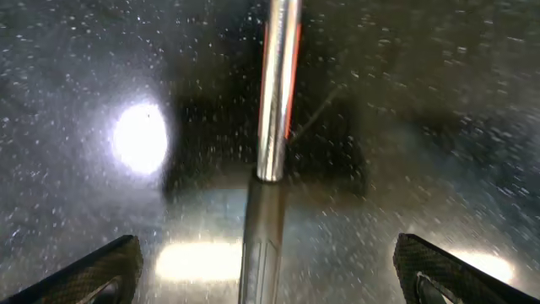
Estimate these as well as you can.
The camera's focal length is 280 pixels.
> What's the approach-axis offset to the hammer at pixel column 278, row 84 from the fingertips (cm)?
Roughly 3 cm ahead of the tips.
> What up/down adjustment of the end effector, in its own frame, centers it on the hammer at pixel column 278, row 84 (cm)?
The gripper should go 5 cm up.
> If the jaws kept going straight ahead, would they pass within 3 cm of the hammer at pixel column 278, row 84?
No
